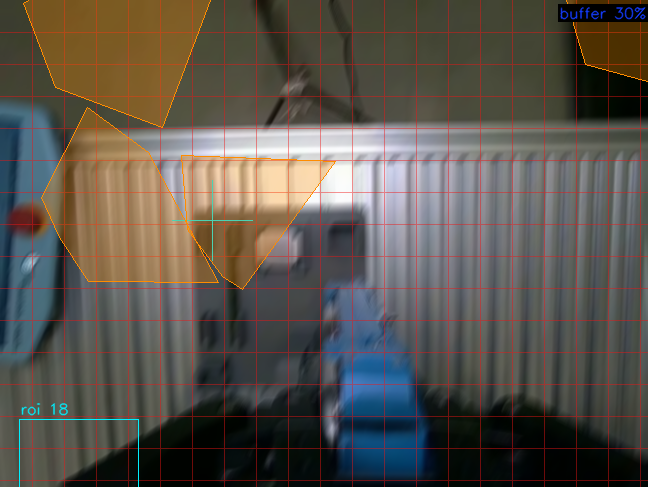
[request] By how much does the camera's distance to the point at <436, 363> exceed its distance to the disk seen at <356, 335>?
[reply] 33 centimetres
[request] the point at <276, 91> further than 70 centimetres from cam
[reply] yep
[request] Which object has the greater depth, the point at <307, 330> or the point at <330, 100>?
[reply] the point at <330, 100>
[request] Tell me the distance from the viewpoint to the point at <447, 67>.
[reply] 122 centimetres
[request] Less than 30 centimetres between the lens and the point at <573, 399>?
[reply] nope
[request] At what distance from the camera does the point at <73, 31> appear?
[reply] 128 centimetres
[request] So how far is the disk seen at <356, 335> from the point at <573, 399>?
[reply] 46 centimetres
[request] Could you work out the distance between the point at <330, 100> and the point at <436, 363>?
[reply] 89 centimetres
